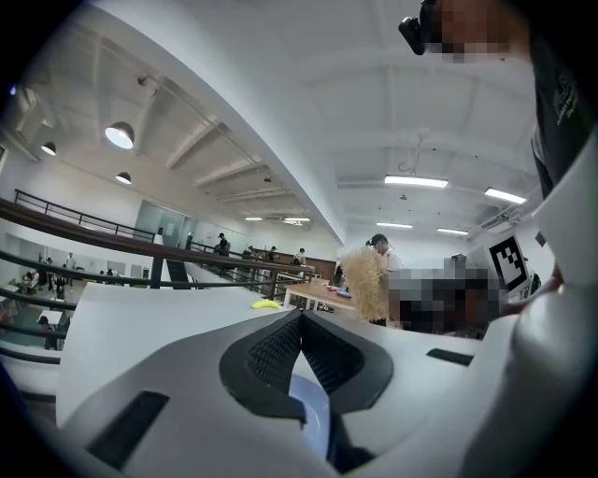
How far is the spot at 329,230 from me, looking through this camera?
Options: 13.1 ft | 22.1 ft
13.1 ft
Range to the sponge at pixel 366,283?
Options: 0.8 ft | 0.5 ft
0.5 ft
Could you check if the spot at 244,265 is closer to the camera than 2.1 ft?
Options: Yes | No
No
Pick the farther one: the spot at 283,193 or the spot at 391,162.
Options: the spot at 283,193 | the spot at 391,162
the spot at 283,193
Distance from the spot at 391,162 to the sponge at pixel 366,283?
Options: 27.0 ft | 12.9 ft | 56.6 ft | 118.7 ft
12.9 ft
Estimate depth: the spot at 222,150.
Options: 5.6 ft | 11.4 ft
11.4 ft
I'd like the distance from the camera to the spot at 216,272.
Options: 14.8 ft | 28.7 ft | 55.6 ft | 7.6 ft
14.8 ft
